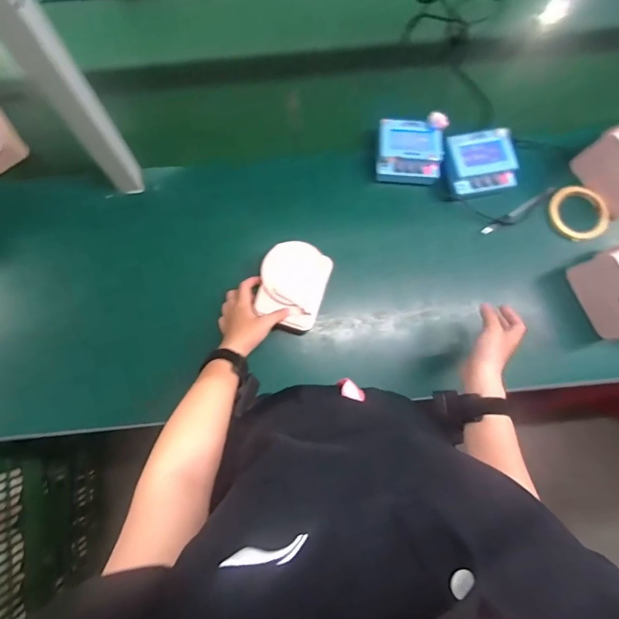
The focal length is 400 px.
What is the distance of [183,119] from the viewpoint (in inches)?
33.73

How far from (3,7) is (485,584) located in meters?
0.565

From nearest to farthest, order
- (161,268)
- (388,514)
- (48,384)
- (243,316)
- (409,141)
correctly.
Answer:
(388,514)
(243,316)
(409,141)
(48,384)
(161,268)

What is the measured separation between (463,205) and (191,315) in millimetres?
625

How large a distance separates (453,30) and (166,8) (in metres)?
0.566

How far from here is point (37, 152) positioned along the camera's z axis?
75.1 cm

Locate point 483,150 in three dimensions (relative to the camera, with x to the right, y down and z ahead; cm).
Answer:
(28.9, -26.9, 69.2)

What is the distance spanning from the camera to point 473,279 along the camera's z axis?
71.1 centimetres

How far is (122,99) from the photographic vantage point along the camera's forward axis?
82.6cm

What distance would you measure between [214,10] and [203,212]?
1.311 feet

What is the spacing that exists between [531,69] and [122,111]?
1.046m

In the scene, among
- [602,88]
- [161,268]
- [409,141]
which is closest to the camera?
[409,141]

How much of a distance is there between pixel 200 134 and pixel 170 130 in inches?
2.65

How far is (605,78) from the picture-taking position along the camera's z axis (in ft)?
3.392

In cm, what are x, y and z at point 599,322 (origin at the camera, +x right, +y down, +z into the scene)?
(46.3, 1.9, 68.6)

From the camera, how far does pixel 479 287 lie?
0.709 m

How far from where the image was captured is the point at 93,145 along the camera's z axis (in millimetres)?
525

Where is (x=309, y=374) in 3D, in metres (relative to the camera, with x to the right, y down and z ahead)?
(-0.004, 0.105, 0.652)

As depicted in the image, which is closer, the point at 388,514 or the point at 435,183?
the point at 388,514

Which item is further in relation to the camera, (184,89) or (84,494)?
(84,494)

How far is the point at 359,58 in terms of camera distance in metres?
0.714

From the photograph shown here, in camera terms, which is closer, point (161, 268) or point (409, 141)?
point (409, 141)

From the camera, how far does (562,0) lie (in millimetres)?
940
